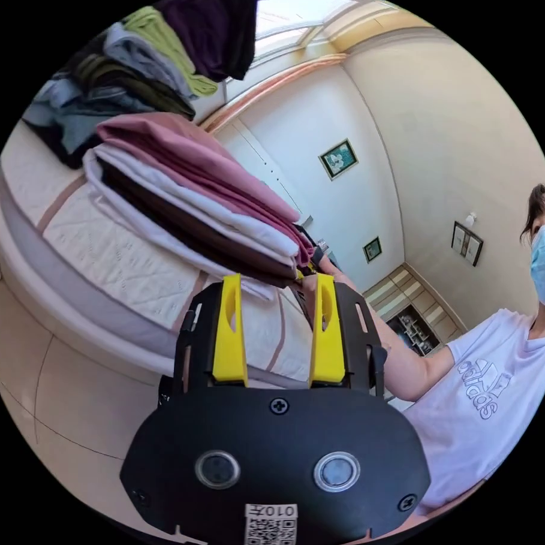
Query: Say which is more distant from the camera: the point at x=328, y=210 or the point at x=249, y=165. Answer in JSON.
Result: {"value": "point at x=328, y=210"}
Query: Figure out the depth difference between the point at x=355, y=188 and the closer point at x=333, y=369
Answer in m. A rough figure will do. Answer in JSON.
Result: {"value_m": 2.5}
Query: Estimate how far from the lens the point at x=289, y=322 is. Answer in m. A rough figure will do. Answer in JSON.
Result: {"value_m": 0.4}
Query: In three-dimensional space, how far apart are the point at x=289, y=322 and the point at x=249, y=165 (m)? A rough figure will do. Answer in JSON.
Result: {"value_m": 2.3}
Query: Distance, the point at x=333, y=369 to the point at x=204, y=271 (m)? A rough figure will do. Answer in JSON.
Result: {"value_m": 0.2}
